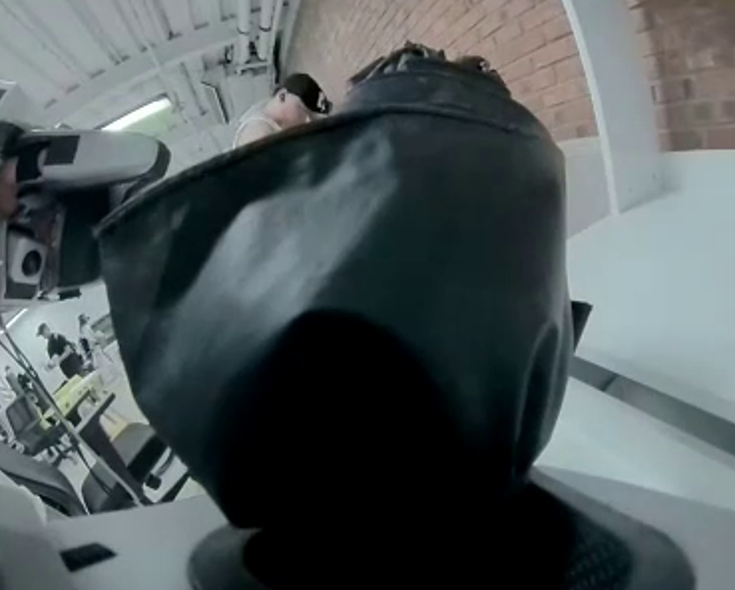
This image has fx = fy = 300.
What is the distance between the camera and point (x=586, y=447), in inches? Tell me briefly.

11.0 inches or so.

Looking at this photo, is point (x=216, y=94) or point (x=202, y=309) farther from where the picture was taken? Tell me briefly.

Point (x=216, y=94) is further.

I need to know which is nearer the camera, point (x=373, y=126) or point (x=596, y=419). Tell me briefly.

Looks like point (x=373, y=126).

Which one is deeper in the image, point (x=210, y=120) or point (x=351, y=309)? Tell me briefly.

I'd go with point (x=210, y=120).

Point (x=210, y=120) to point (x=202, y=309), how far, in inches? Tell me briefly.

Around 155.7 inches.

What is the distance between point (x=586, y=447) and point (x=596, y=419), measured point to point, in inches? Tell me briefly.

About 1.7 inches apart.

